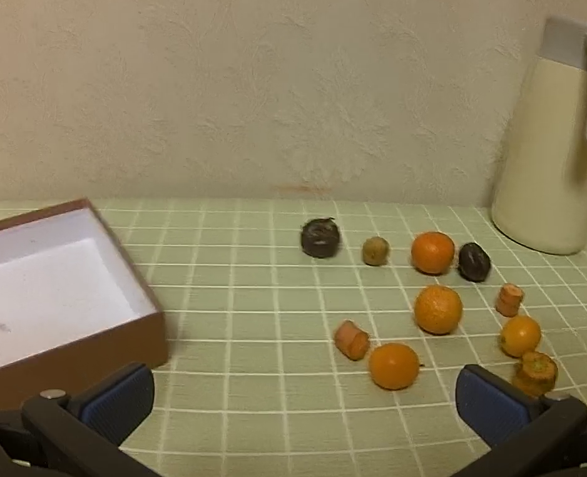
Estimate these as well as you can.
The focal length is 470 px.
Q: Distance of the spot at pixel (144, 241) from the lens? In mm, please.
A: approx. 450 mm
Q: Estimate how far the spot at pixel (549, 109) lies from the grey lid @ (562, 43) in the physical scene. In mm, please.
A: approx. 76 mm
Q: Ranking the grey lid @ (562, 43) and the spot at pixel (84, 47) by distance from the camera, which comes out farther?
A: the spot at pixel (84, 47)
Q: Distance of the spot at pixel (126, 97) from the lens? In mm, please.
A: approx. 498 mm
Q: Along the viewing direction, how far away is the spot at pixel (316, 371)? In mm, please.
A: approx. 311 mm
